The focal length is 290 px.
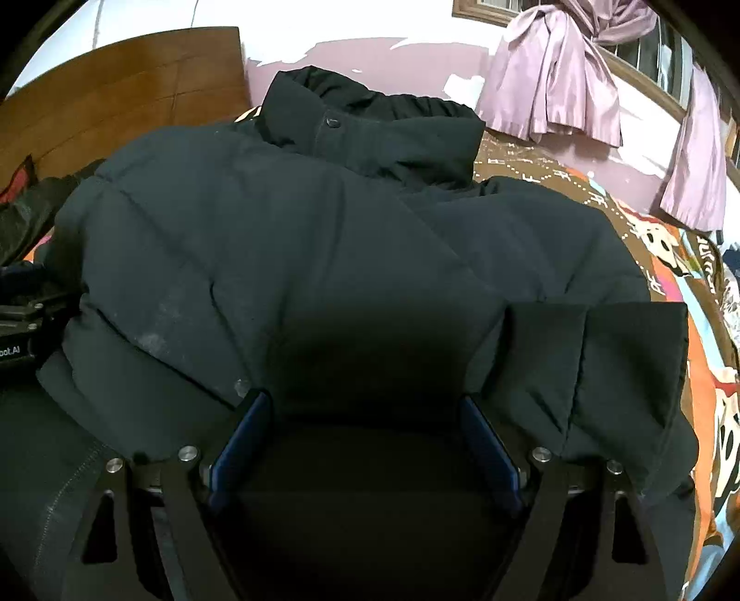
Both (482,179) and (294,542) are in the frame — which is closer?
(294,542)

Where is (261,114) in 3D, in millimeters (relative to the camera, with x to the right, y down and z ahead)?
(-112, -223, 228)

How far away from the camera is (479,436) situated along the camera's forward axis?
0.083 m

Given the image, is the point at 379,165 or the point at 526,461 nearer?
the point at 526,461

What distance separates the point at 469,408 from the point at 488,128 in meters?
0.952

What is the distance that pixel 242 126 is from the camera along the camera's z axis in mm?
229

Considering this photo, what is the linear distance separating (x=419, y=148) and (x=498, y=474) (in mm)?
252

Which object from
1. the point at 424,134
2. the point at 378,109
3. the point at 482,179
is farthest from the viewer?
the point at 482,179

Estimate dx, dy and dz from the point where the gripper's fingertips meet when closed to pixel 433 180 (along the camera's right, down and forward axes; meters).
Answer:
(0.060, -0.167, 0.101)

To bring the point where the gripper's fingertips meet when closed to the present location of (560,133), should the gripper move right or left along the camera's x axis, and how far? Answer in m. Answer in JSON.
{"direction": "right", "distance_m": 0.599}

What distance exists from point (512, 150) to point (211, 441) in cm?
83.3

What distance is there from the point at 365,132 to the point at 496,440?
262mm

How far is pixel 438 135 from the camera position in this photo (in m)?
0.213

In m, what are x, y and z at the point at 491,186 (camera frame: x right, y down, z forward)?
(0.115, -0.124, 0.219)

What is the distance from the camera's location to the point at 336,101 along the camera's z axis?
0.743 feet

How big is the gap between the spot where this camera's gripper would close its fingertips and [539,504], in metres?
0.092

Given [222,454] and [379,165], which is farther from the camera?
[379,165]

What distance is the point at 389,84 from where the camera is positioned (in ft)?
2.416

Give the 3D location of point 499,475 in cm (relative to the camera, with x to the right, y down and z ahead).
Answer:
(3.8, 4.3, 6.6)

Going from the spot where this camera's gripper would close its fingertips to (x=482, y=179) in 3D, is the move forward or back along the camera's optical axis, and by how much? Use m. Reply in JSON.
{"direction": "forward", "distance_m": 0.169}

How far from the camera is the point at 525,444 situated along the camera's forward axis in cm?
7.0

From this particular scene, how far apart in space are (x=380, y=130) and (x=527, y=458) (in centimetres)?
26.9

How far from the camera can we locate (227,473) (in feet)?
0.208

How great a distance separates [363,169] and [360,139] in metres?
0.033

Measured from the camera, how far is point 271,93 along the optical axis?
0.692ft

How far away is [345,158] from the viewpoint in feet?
0.748

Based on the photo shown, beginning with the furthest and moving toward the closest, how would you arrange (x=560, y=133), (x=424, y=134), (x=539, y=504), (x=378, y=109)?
1. (x=560, y=133)
2. (x=378, y=109)
3. (x=424, y=134)
4. (x=539, y=504)
